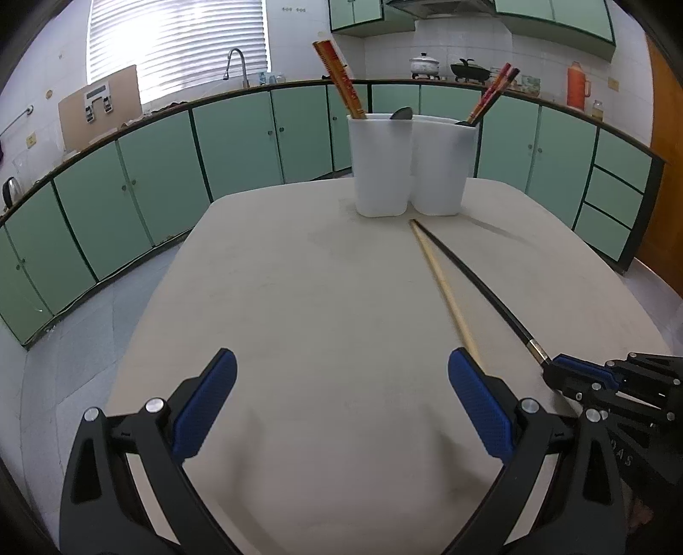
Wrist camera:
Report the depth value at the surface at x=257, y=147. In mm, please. 1362 millimeters
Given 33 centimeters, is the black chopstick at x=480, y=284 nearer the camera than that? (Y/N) Y
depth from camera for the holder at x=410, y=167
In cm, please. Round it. 28 centimeters
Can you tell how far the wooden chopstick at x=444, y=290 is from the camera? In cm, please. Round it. 21 centimeters
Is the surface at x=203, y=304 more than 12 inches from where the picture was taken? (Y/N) N
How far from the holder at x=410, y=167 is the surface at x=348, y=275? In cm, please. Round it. 15 centimeters
